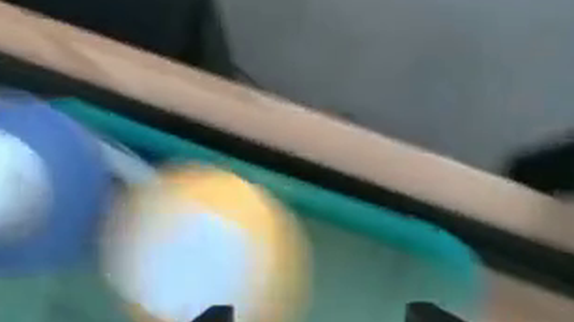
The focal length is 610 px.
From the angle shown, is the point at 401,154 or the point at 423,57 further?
the point at 423,57

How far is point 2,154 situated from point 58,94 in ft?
0.56

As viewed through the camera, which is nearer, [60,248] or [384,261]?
[60,248]

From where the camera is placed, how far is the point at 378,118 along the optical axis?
1.14 meters

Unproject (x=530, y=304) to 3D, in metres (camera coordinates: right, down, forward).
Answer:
(0.116, 0.069, 0.286)

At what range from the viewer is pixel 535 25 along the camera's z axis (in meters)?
1.16

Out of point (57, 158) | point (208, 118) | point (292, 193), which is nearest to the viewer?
point (57, 158)

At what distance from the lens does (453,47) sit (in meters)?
1.16

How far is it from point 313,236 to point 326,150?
4.2cm

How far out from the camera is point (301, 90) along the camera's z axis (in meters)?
1.15

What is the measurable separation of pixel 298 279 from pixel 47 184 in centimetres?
16.7

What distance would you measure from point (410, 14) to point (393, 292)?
95.7cm

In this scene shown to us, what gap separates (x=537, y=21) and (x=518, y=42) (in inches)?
2.03

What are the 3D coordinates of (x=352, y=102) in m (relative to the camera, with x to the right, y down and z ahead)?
(0.121, -0.107, 1.148)

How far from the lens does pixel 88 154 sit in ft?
0.52

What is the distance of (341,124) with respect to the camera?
29.6cm

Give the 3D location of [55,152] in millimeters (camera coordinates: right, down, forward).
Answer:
(-57, -2, 147)

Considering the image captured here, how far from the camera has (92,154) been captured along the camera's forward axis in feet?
0.52

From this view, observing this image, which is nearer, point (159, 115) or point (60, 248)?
point (60, 248)

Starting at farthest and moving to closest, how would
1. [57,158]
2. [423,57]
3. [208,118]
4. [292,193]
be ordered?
[423,57]
[208,118]
[292,193]
[57,158]

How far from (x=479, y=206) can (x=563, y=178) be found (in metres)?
0.05

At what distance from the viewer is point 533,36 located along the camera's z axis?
1154 millimetres

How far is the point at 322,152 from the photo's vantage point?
0.29 meters
